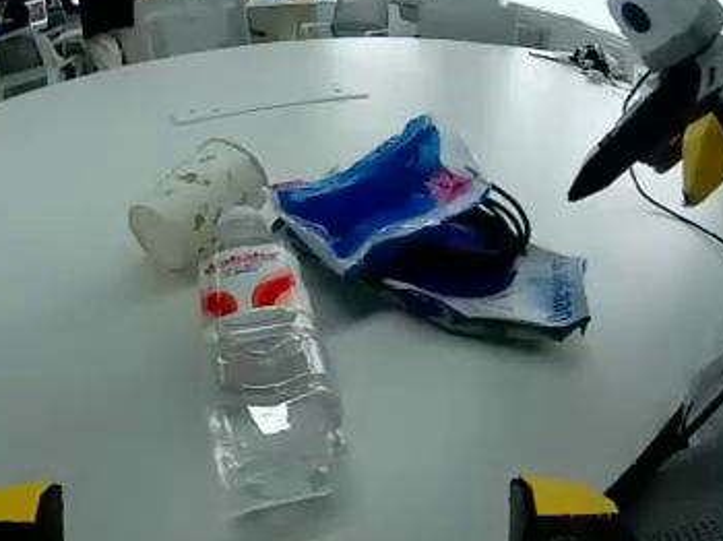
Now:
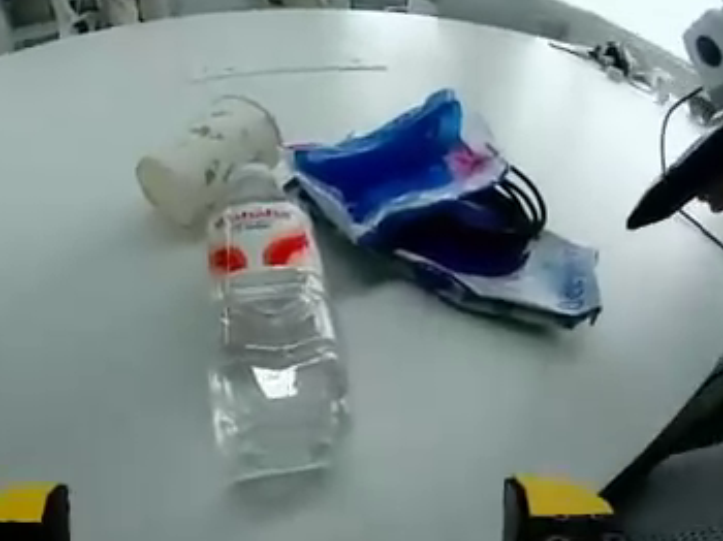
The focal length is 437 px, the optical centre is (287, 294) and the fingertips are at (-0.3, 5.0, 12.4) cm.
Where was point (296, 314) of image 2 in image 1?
[286, 352]
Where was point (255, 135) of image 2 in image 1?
[239, 177]
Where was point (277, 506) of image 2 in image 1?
[280, 535]
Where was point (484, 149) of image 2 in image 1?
[464, 172]
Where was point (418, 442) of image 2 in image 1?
[415, 464]
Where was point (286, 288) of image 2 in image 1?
[276, 327]
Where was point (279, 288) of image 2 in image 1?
[270, 327]
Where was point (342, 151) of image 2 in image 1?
[325, 188]
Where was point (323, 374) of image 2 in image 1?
[317, 407]
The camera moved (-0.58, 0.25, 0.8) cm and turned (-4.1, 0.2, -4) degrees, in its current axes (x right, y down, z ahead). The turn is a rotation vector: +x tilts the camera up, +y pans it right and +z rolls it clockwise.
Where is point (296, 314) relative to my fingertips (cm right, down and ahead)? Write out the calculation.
Same point in image 1: (286, 352)
Lens distortion: small
Without the rotation = (286, 352) rotated by (4.1, -0.2, 4) degrees = (282, 320)
Disparity in x = 282 - 296 = -14 px
Pixels from centre = 282 - 287 = -5 px
Depth = (focal length · move right - pixels from centre · move ahead) / disparity = (437 · (-0.58) - (-5) · 0.8) / (-14) = (-253.46 - (-4)) / (-14) = -249.46 / (-14) = 17.8 cm
Right of the camera = (x - centre x) · depth / focal length = (296 - 287) · 17.8 / 437 = 0.4 cm
Down from the camera = (y - centre y) · depth / focal length = (314 - 294) · 17.8 / 437 = 0.8 cm
Offset = (right, down, depth) - fingertips = (0.4, 0.8, 17.8) - (-0.3, 5.0, 12.4) = (0.7, -4.2, 5.4) cm
Between the fingers? no
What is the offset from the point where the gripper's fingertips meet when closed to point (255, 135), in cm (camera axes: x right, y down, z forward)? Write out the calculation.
Same point in image 1: (239, 177)
Lens distortion: small
Without the rotation = (239, 177) rotated by (4.1, -0.2, 4) degrees = (246, 140)
Disparity in x = 246 - 255 = -9 px, too small to triangulate
Estimated depth ≈ 26.4 cm
Right of the camera ≈ -2.0 cm
Down from the camera ≈ -10.1 cm
Offset = (right, down, depth) - fingertips = (-2.0, -10.1, 26.4) - (-0.3, 5.0, 12.4) = (-1.7, -15.1, 14.0) cm
Between the fingers? no
